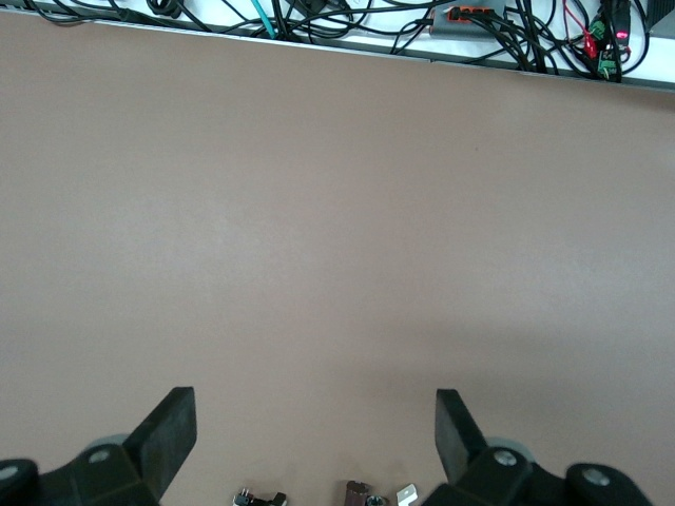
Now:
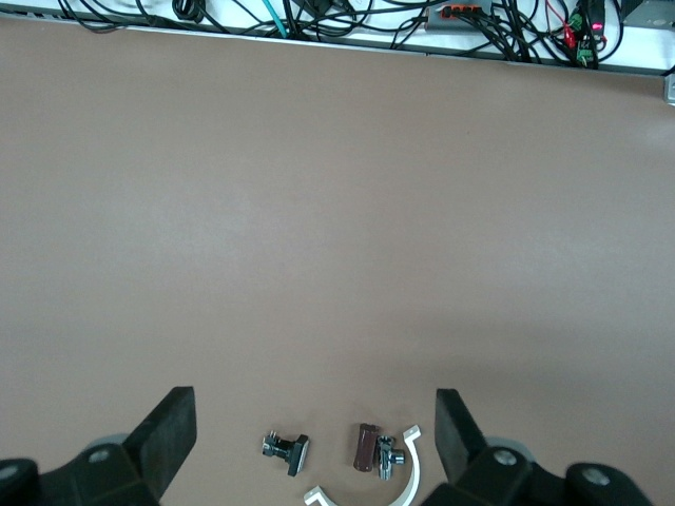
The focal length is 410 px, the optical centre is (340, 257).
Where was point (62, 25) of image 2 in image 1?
[21, 16]
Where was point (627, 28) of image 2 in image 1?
[653, 39]
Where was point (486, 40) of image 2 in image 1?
[499, 47]
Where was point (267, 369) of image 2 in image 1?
[241, 414]
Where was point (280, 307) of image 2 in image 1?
[258, 342]
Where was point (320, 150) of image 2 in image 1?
[309, 164]
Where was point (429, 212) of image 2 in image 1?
[432, 237]
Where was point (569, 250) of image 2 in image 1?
[589, 284]
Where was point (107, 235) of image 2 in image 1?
[61, 254]
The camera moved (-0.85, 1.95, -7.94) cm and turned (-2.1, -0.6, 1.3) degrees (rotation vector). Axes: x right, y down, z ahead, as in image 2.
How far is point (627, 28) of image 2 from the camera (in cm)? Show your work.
Match in image 1: (653, 39)
Lens distortion: small
With the camera's turn undone = (653, 39) rotated by (2.1, 0.6, -1.3) degrees = (661, 10)
Disparity in x = 661 - 627 = 34 px
Pixels from centre = 661 - 340 = 321 px
Depth = (focal length * move right - pixels from centre * move ahead) / disparity = (410 * (-0.85) - 321 * (-7.94)) / 34 = (-348.5 - (-2548.74)) / 34 = 2200.24 / 34 = 64.7 cm
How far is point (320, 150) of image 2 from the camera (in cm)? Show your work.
Match in image 1: (309, 164)
Lens distortion: small
With the camera's turn undone = (309, 164) rotated by (2.1, 0.6, -1.3) degrees = (311, 149)
Disparity in x = 311 - 320 = -9 px, too small to triangulate
Depth by eye: about 63.6 cm
